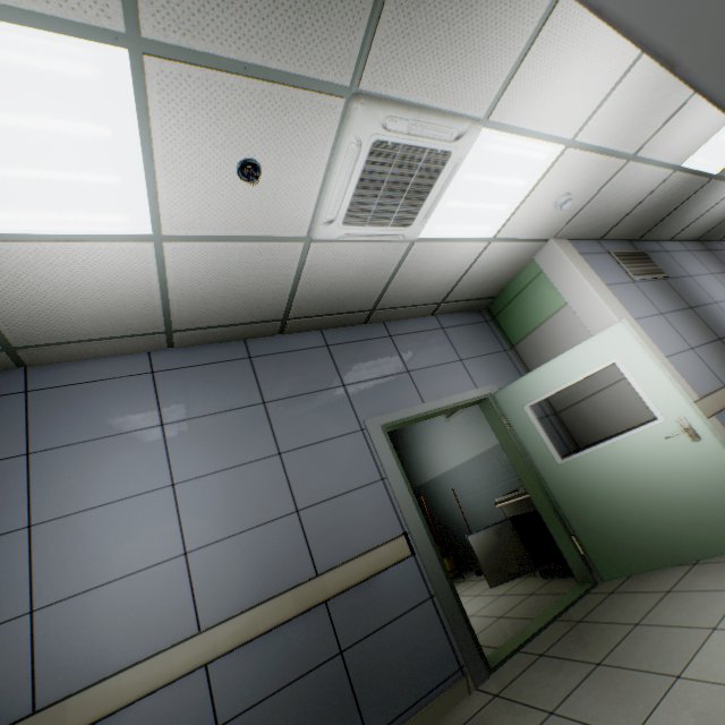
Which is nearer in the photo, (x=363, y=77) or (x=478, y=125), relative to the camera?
(x=363, y=77)

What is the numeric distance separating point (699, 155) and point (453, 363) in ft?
11.0

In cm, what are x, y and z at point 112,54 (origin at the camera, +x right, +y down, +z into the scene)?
(-101, -124, 146)

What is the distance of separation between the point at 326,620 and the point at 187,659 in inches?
35.3

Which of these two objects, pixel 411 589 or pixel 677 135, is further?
pixel 677 135

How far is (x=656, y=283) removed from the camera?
15.2ft

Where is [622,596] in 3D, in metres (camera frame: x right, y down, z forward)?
(2.19, 1.98, 3.06)

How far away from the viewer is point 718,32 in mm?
349

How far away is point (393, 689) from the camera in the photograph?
2.51 metres

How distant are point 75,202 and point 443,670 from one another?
3.82 metres

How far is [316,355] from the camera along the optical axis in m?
3.74

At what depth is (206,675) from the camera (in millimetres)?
2219

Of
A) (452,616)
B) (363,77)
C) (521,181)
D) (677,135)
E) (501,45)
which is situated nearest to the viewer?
(363,77)

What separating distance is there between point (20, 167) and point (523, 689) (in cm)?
412

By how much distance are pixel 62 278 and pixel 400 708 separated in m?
3.57

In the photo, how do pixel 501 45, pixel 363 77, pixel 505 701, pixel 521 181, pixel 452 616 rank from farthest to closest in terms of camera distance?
1. pixel 521 181
2. pixel 452 616
3. pixel 505 701
4. pixel 501 45
5. pixel 363 77

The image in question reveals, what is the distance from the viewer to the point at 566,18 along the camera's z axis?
204cm

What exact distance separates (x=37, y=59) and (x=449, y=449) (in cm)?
617

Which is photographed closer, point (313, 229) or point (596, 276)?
point (313, 229)

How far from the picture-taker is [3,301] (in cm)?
221

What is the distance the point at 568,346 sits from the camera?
421 centimetres

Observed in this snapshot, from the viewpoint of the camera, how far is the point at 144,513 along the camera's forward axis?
2.53m

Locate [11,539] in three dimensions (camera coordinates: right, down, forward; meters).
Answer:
(-2.16, 1.09, 2.23)
